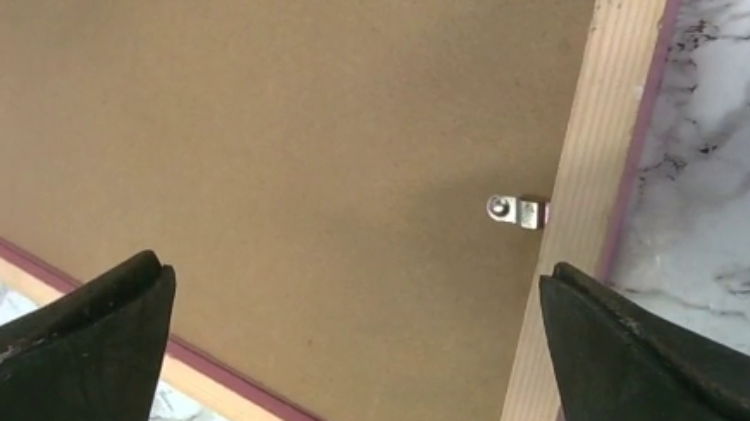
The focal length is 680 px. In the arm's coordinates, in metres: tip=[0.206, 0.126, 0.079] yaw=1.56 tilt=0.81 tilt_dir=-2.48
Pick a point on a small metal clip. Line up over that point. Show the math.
Small metal clip: at (525, 212)
Where the gripper would land: (465, 214)
Gap right in the picture: about 0.019 m
Gap up in the picture: about 0.003 m
Picture right, in the arm's axes = (cos(yaw), sin(yaw)) = (cos(1.56), sin(1.56)) = (0.011, 1.000)
Picture up, in the arm's axes = (-sin(yaw), cos(yaw)) = (-1.000, 0.011)
Move = gap right * picture right + gap up * picture up = 0.019 * (0.011, 1.000) + 0.003 * (-1.000, 0.011) = (-0.003, 0.019) m
Target = tip + move = (0.206, 0.126) + (-0.003, 0.019) = (0.203, 0.145) m
Length of the move = sqrt((-0.003)^2 + 0.019^2) = 0.019 m
Lined up before the move (within 0.02 m)? 0.019 < 0.02, so yes
